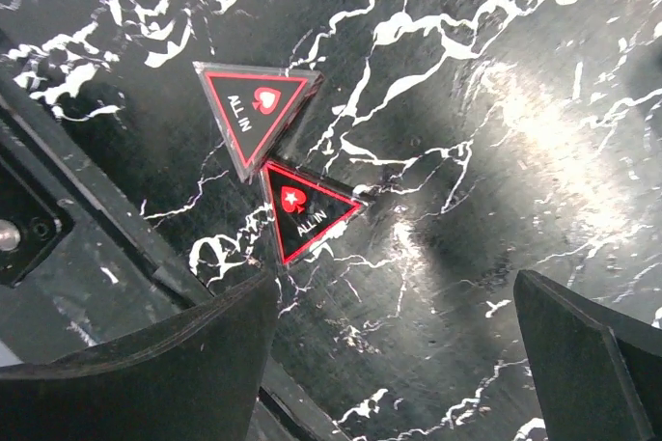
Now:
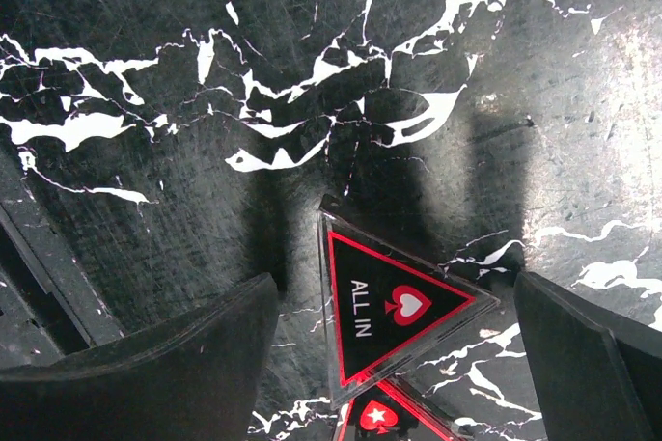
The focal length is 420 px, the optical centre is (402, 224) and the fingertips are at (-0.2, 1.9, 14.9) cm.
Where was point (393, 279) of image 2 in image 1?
[252, 87]
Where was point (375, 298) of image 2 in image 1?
[246, 103]
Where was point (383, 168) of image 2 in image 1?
[225, 26]
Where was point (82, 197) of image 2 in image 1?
[87, 122]
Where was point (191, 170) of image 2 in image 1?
[132, 78]
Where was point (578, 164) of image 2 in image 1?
out of view
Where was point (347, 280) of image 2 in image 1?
[225, 97]
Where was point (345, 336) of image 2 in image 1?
[236, 133]
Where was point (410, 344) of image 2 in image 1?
[278, 125]
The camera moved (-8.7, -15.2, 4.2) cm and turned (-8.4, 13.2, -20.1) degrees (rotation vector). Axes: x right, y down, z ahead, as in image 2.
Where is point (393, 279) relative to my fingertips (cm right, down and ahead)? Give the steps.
Same point in image 1: (252, 87)
Lens distortion: small
Corrected for the turn = (252, 87) rotated by (8.4, -13.2, 20.1) degrees = (199, -75)
Shift in y = -75 − 279 = -354 px
Pixels from centre = -75 − 224 = -299 px
Depth = (focal length × move down − pixels from centre × move ahead) / shift = (420 × (-15.2) − (-299) × 4.2) / (-354) = (-6384 − (-1255.8)) / (-354) = -5128.2 / (-354) = 14.5 cm
Right of the camera = (x − centre x) × depth / focal length = (393 − 402) × 14.5 / 420 = -0.3 cm
Down from the camera = (y − centre y) × depth / focal length = (279 − 224) × 14.5 / 420 = 1.9 cm
Offset = (right, down, depth) − fingertips = (-0.3, 1.9, 14.5) − (-0.2, 1.9, 14.9) = (-0.1, 0.0, -0.4) cm
If I closed now, would that point be between the fingertips? yes
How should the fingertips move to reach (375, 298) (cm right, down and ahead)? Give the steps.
Same point in image 1: (246, 103)
Lens distortion: small
Corrected for the turn = (246, 103) rotated by (8.4, -13.2, 20.1) degrees = (185, -60)
Shift in y = -60 − 298 = -358 px
Pixels from centre = -60 − 224 = -284 px
Depth = (focal length × move down − pixels from centre × move ahead) / shift = (420 × (-15.2) − (-284) × 4.2) / (-358) = (-6384 − (-1192.8)) / (-358) = -5191.2 / (-358) = 14.5 cm
Right of the camera = (x − centre x) × depth / focal length = (375 − 402) × 14.5 / 420 = -0.9 cm
Down from the camera = (y − centre y) × depth / focal length = (298 − 224) × 14.5 / 420 = 2.6 cm
Offset = (right, down, depth) − fingertips = (-0.9, 2.6, 14.5) − (-0.2, 1.9, 14.9) = (-0.7, 0.7, -0.4) cm
If I closed now, would that point be between the fingertips? yes
